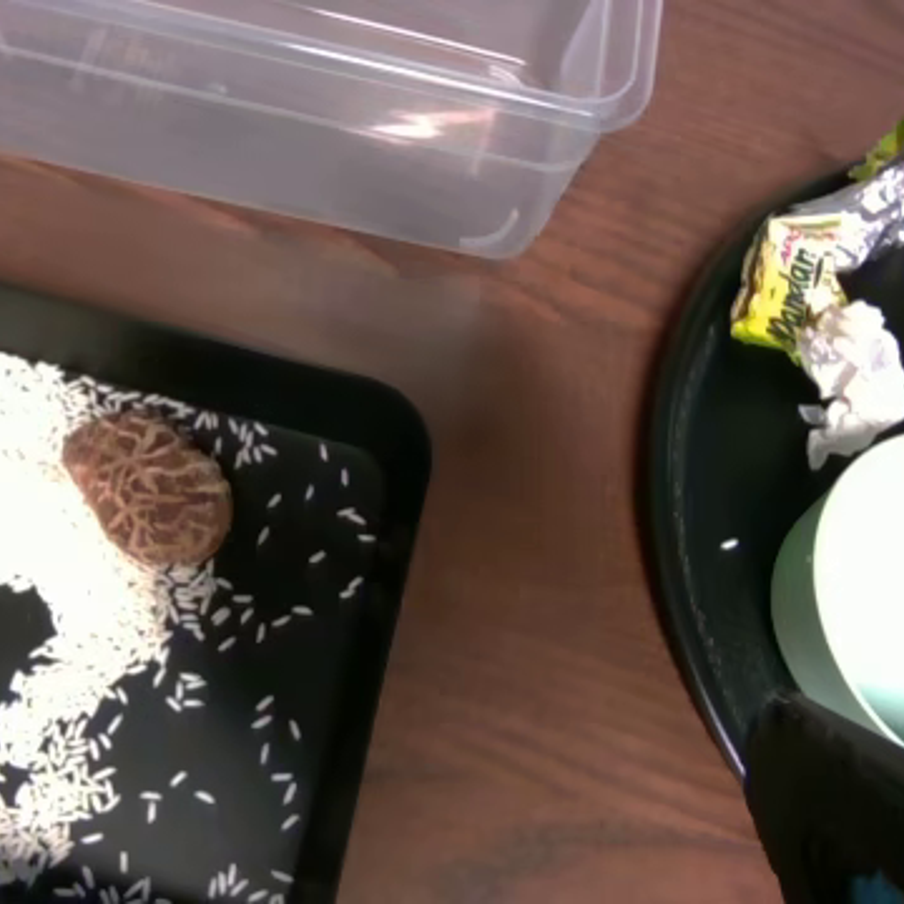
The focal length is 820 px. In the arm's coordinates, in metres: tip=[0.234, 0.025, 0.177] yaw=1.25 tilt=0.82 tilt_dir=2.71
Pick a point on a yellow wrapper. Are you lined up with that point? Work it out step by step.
Yellow wrapper: pixel (792, 290)
Spot straight below the gripper: (287, 753)
Offset right in the picture ≈ 0.191 m
Offset up in the picture ≈ 0.175 m
Picture right, in the arm's axes = (cos(yaw), sin(yaw)) = (cos(1.25), sin(1.25)) = (0.315, 0.949)
Picture up, in the arm's axes = (-sin(yaw), cos(yaw)) = (-0.949, 0.315)
Move = offset right · picture right + offset up · picture up = 0.191 · (0.315, 0.949) + 0.175 · (-0.949, 0.315) = (-0.106, 0.236) m
Goal = tip + move = (0.234, 0.025) + (-0.106, 0.236) = (0.128, 0.261) m
Length of the move = √((-0.106)² + 0.236²) = 0.259 m
Lined up (within 0.02 m)? 0.259 ≥ 0.02, so no
